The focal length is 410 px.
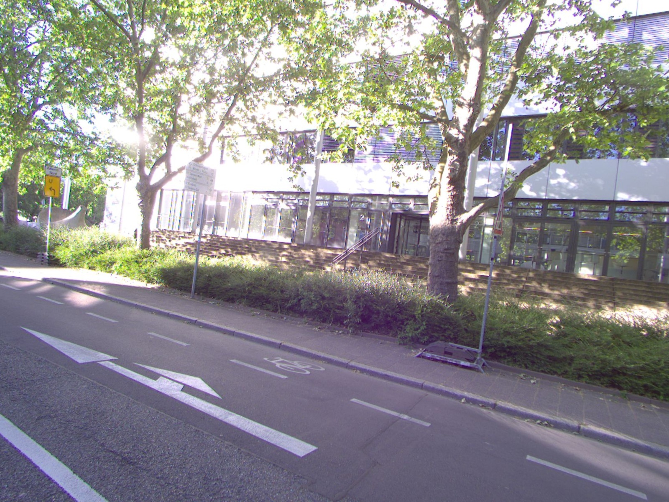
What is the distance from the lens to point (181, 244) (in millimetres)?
22647

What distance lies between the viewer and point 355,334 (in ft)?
28.8

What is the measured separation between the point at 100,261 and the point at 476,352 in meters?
12.3

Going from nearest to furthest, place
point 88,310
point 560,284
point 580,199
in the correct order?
point 88,310 → point 560,284 → point 580,199

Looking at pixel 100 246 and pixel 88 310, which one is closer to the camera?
pixel 88 310

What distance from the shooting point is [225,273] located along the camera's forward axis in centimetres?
1160

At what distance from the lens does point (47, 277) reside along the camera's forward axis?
11929 millimetres

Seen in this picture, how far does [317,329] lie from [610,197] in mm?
15290

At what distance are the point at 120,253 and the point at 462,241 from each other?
11365 millimetres

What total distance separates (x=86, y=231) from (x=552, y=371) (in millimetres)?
16659

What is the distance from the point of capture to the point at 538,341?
24.2ft

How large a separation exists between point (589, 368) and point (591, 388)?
0.30 m

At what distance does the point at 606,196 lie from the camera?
58.8 ft

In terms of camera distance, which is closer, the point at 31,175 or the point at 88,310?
the point at 88,310

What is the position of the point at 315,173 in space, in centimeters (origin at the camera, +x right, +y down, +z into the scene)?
(-95, -368, 2050)

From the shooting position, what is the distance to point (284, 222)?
3049 cm

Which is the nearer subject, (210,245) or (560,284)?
(560,284)

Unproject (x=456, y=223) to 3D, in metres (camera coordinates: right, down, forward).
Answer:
(2.52, -0.54, 8.72)

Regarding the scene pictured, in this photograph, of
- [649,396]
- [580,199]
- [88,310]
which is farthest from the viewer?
[580,199]

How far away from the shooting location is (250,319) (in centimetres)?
930

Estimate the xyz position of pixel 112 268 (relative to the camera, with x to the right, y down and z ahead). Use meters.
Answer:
(-7.47, 0.57, 13.52)

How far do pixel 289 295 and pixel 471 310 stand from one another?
4110 millimetres

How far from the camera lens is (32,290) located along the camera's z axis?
9649mm
